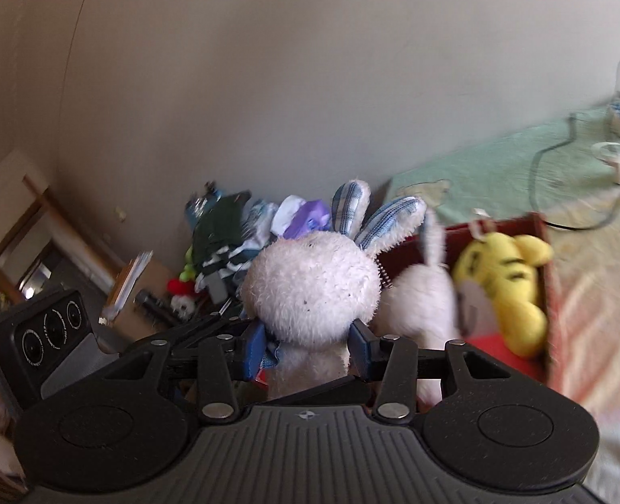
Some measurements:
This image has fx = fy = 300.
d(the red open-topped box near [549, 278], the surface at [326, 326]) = 0.17m.
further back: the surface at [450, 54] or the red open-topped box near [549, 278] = The surface at [450, 54].
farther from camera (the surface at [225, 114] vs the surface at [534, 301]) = The surface at [225, 114].
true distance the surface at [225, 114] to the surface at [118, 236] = 1.46m.
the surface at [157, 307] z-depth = 0.91m.
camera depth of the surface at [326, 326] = 0.13m.
